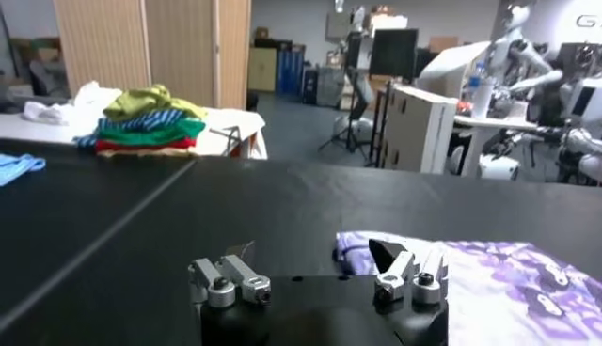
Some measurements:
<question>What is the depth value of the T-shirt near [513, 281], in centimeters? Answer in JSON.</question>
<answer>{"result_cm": 33.4}</answer>
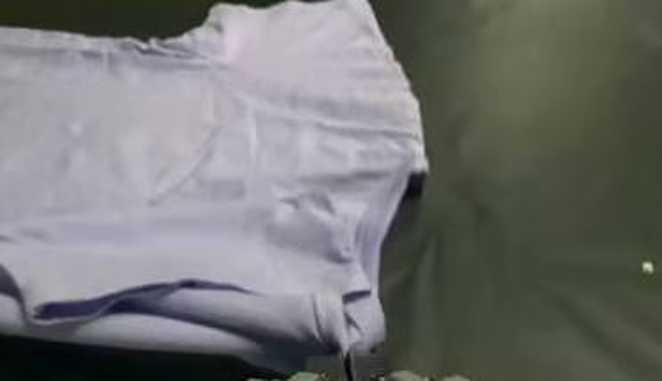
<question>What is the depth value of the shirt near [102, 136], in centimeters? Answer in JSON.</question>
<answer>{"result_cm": 35.7}</answer>
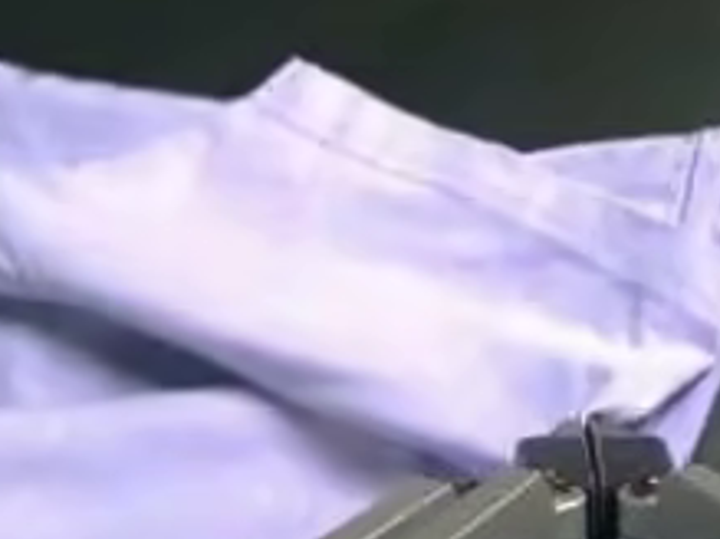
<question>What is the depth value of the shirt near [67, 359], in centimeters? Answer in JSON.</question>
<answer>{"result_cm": 29.3}</answer>
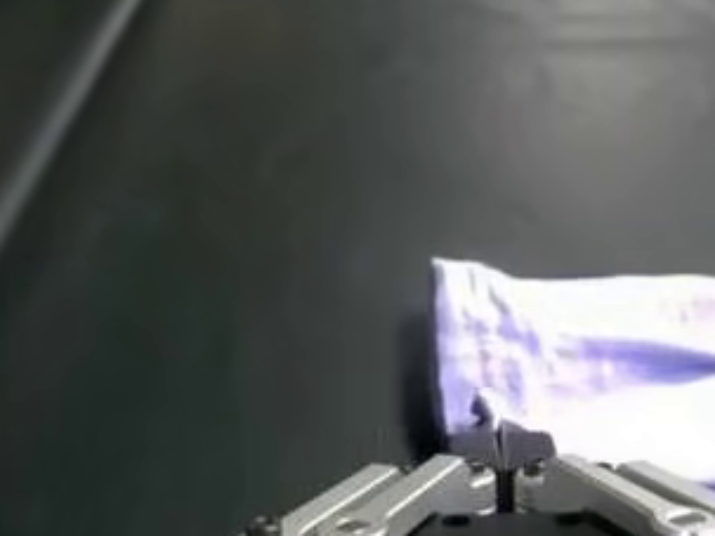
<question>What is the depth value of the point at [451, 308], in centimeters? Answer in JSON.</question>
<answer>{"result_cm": 26.9}</answer>
